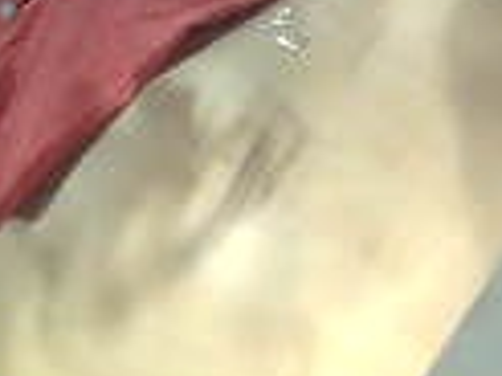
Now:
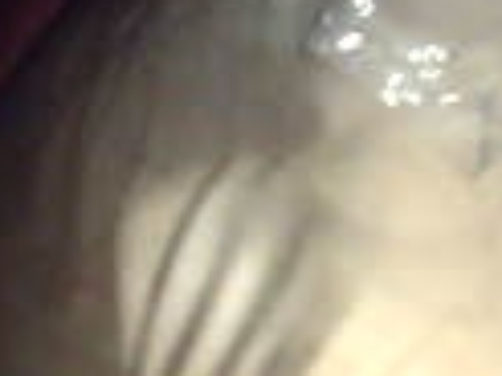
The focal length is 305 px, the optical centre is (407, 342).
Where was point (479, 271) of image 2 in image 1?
[311, 86]
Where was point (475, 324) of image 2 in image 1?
[315, 110]
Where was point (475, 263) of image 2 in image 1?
[307, 82]
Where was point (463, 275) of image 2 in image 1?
[302, 88]
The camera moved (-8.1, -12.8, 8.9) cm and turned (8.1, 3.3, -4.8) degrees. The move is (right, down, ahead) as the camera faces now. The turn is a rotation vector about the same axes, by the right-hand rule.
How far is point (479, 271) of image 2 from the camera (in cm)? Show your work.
Same point in image 1: (311, 86)
Lens distortion: too large to triangulate
Depth by eye ≈ 8.8 cm
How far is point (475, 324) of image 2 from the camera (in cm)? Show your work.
Same point in image 1: (315, 110)
Lens distortion: too large to triangulate
Depth by eye ≈ 9.6 cm
